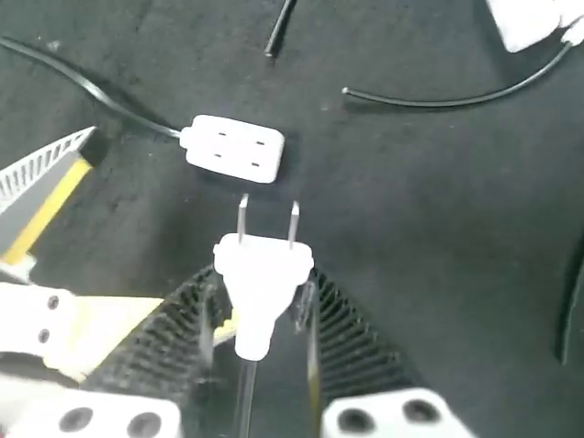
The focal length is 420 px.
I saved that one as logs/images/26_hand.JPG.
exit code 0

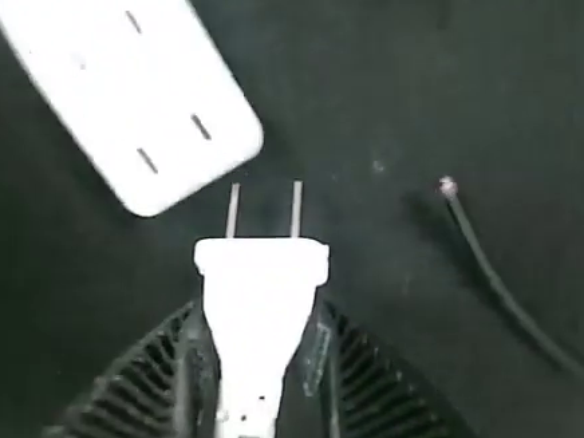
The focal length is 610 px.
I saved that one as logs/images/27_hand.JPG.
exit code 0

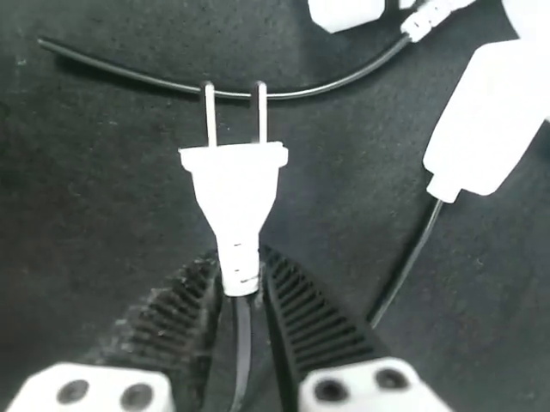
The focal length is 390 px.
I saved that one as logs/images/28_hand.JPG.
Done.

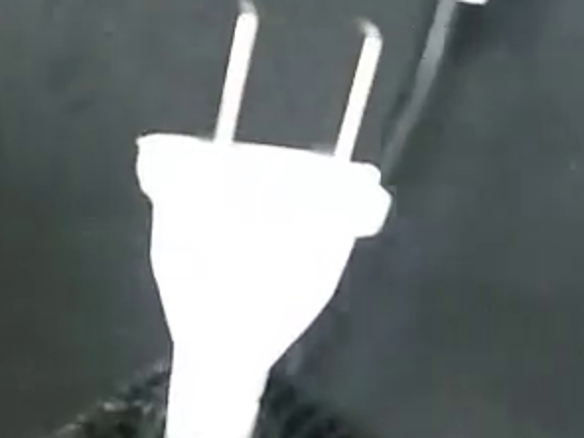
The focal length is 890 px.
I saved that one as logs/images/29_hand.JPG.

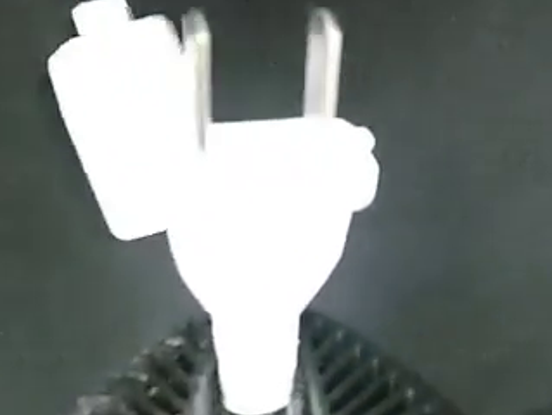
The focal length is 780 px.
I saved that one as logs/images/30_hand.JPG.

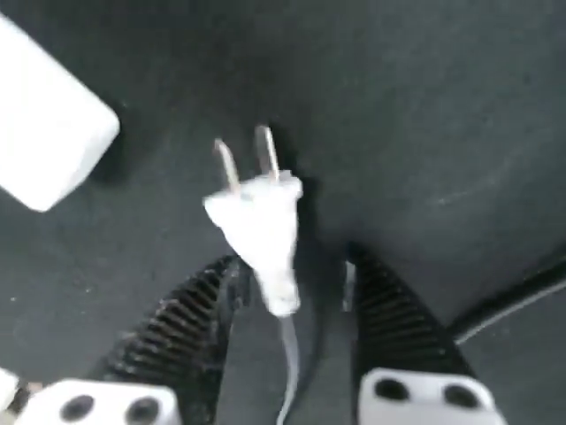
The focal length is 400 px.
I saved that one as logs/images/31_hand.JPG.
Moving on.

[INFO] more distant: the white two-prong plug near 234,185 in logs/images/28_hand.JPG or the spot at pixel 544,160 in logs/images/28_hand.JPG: spot at pixel 544,160 in logs/images/28_hand.JPG
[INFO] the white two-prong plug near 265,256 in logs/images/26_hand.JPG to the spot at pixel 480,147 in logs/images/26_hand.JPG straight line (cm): 17
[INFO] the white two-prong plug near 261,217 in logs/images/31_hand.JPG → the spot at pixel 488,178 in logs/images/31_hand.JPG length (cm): 6
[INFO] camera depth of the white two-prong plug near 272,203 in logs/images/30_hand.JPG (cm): 11
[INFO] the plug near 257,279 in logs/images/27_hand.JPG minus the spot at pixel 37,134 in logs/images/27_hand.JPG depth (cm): -2
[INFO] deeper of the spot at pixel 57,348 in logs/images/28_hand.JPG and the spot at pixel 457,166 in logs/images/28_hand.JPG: spot at pixel 57,348 in logs/images/28_hand.JPG
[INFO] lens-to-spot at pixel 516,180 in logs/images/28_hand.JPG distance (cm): 17
